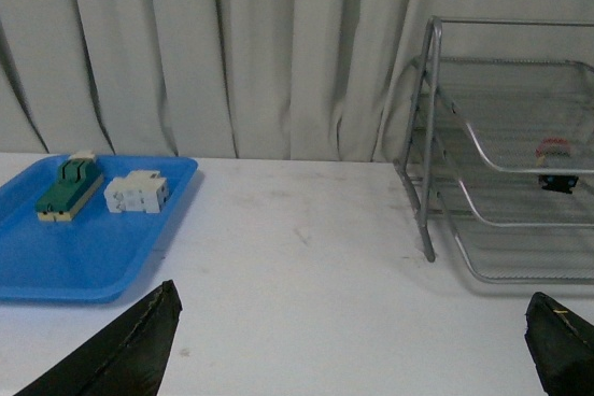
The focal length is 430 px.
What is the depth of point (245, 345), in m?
0.417
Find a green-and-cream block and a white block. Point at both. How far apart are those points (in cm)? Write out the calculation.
Green-and-cream block: at (68, 187), depth ≈ 61.6 cm
White block: at (138, 193), depth ≈ 60.1 cm
Offset across the image ≈ 10.8 cm
Depth offset = 61.6 − 60.1 = 1.5 cm
Total distance = √(offset across the image² + depth offset²) = √(10.8² + 1.5²) = 10.9 cm
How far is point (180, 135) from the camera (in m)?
0.750
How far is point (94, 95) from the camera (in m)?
0.723
